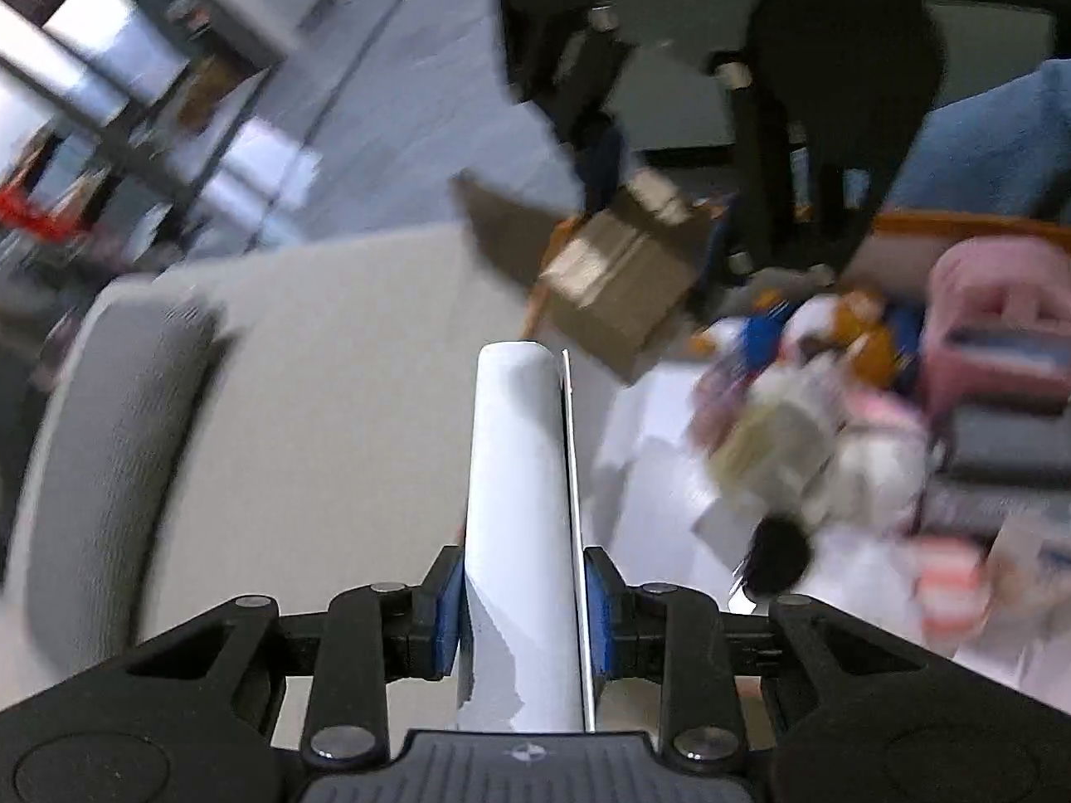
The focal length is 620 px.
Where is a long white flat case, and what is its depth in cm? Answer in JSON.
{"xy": [520, 492], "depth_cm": 14.5}
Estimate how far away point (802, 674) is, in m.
0.072
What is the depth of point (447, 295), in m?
0.521
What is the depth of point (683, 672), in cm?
7.5
